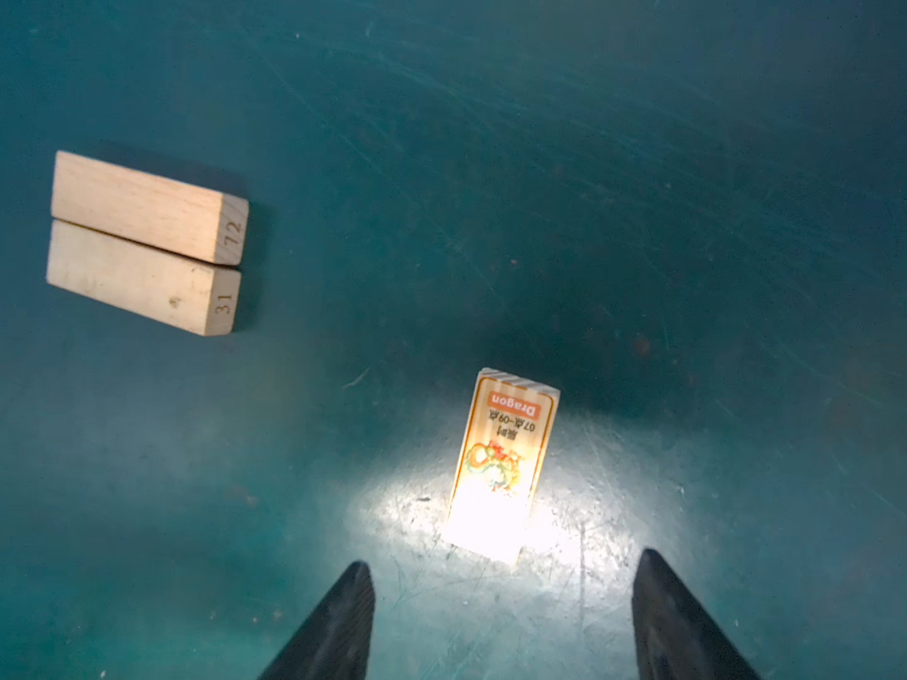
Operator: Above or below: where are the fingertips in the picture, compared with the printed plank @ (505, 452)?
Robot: below
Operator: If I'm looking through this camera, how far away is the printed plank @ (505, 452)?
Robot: around 5.8in
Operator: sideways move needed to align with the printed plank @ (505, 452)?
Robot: 0.3in right
